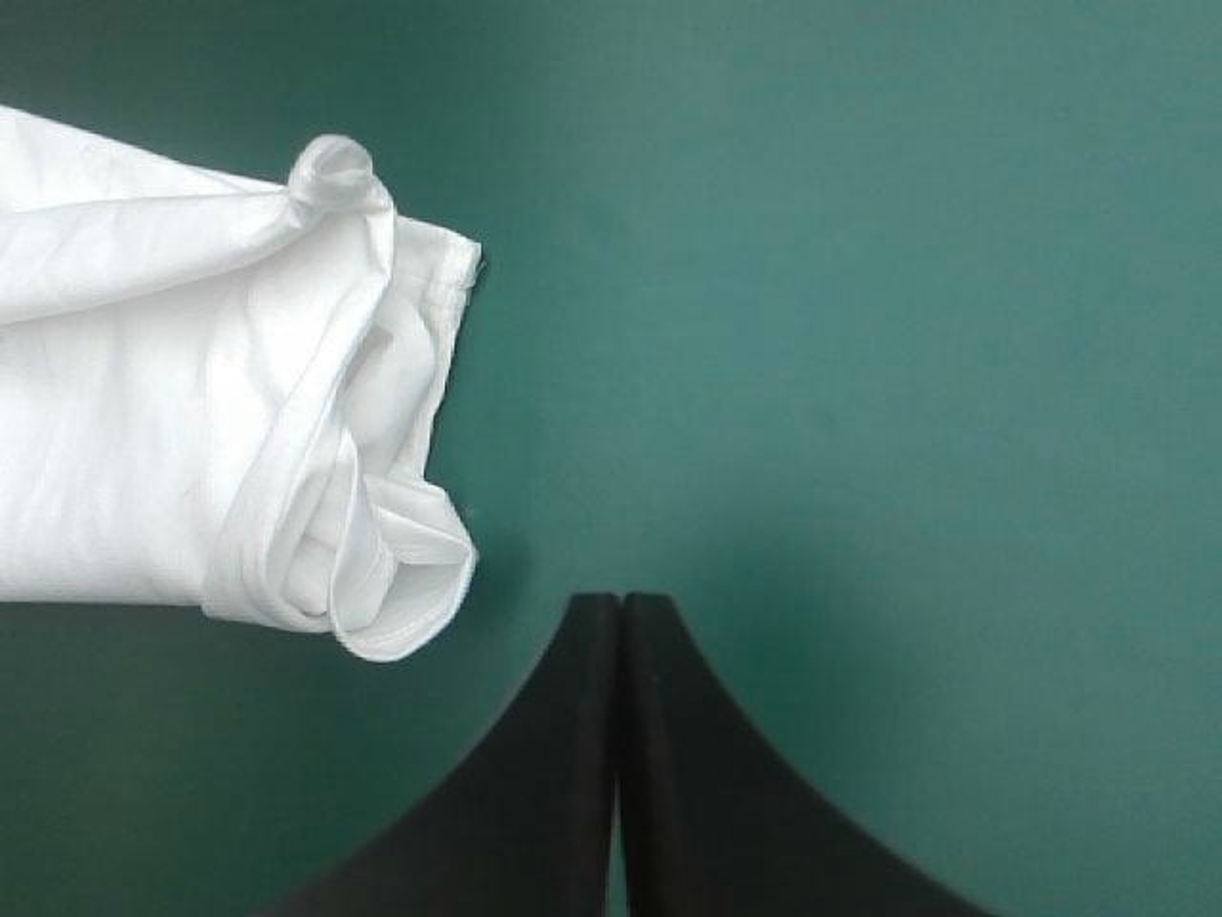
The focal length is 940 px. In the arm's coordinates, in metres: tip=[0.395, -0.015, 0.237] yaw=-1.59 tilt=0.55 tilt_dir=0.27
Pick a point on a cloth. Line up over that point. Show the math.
Cloth: pixel (226, 344)
Going straight down, the gripper lands at: (702, 614)
Gap right in the image ≈ -0.158 m
Gap up in the image ≈ 0.083 m
Image right, in the arm's axes = (cos(yaw), sin(yaw)) = (cos(-1.59), sin(-1.59)) = (-0.019, -1.000)
Image up, in the arm's axes = (-sin(yaw), cos(yaw)) = (1.000, -0.019)
Move = gap right · image right + gap up · image up = -0.158 · (-0.019, -1.000) + 0.083 · (1.000, -0.019) = (0.086, 0.156) m
Goal = tip + move = (0.395, -0.015) + (0.086, 0.156) = (0.481, 0.141) m
Distance to move = √(0.086² + 0.156²) = 0.178 m
Already lined up (within 0.02 m)? 0.178 ≥ 0.02, so no
